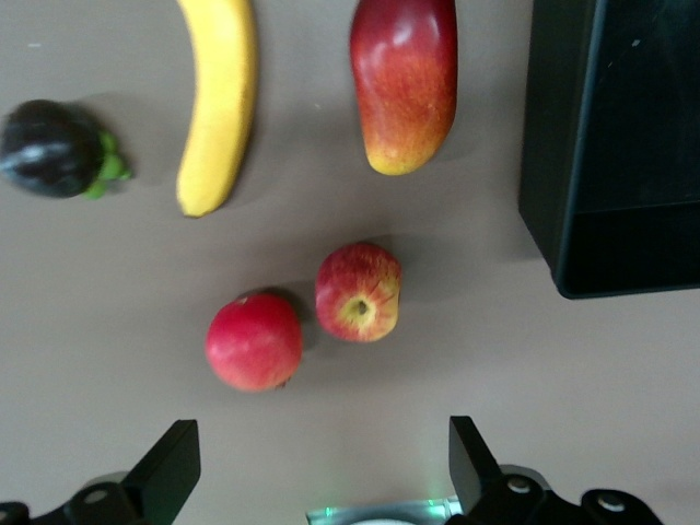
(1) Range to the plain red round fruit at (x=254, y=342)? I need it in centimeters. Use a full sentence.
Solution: Measured from the camera, the plain red round fruit at (x=254, y=342) is 32.4 centimeters away.
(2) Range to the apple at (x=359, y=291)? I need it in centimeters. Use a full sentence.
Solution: Measured from the camera, the apple at (x=359, y=291) is 29.8 centimeters away.
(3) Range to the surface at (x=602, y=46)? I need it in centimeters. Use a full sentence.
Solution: Measured from the camera, the surface at (x=602, y=46) is 27.4 centimeters away.
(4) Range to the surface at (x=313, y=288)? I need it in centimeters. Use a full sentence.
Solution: Measured from the camera, the surface at (x=313, y=288) is 36.9 centimeters away.
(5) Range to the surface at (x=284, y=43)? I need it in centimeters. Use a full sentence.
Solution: Measured from the camera, the surface at (x=284, y=43) is 27.4 centimeters away.
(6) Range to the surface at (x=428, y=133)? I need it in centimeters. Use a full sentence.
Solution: Measured from the camera, the surface at (x=428, y=133) is 25.8 centimeters away.
